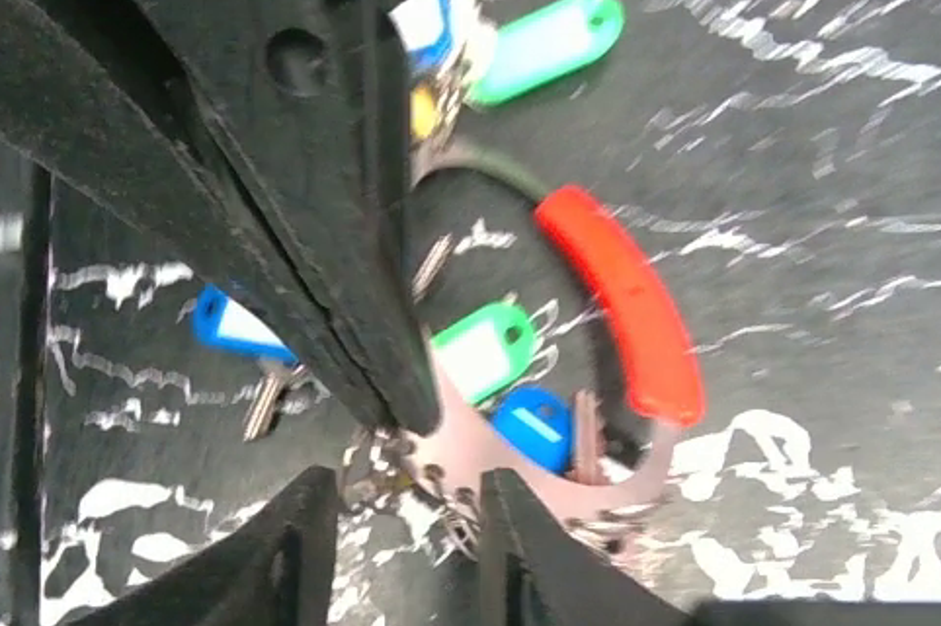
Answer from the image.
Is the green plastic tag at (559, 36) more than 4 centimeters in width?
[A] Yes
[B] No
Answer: B
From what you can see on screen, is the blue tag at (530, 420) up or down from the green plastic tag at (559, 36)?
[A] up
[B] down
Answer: B
